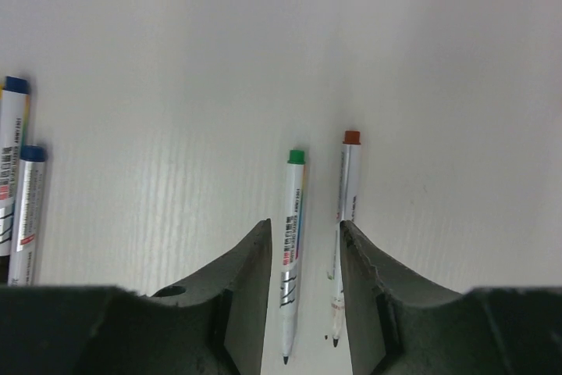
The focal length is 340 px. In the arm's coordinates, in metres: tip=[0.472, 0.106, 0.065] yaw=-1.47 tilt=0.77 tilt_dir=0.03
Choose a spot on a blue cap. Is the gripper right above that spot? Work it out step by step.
Blue cap: at (33, 152)
Where the gripper would land: (300, 207)
Error right in the image ≈ -0.150 m
Error up in the image ≈ 0.032 m
Image right, in the arm's axes = (cos(yaw), sin(yaw)) = (cos(-1.47), sin(-1.47)) = (0.101, -0.995)
Image up, in the arm's axes = (-sin(yaw), cos(yaw)) = (0.995, 0.101)
Move = error right × image right + error up × image up = -0.150 × (0.101, -0.995) + 0.032 × (0.995, 0.101) = (0.017, 0.152) m
Target = tip + move = (0.472, 0.106) + (0.017, 0.152) = (0.489, 0.258) m
Length of the move = √(0.017² + 0.152²) = 0.153 m
Lined up (within 0.02 m)? 0.153 ≥ 0.02, so no
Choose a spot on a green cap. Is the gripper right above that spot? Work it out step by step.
Green cap: at (295, 159)
Where the gripper would land: (300, 207)
Error right in the image ≈ -0.002 m
Error up in the image ≈ 0.027 m
Image right, in the arm's axes = (cos(yaw), sin(yaw)) = (cos(-1.47), sin(-1.47)) = (0.101, -0.995)
Image up, in the arm's axes = (-sin(yaw), cos(yaw)) = (0.995, 0.101)
Move = error right × image right + error up × image up = -0.002 × (0.101, -0.995) + 0.027 × (0.995, 0.101) = (0.027, 0.005) m
Target = tip + move = (0.472, 0.106) + (0.027, 0.005) = (0.499, 0.111) m
Length of the move = √(0.027² + 0.005²) = 0.027 m
Lined up (within 0.02 m)? 0.027 ≥ 0.02, so no
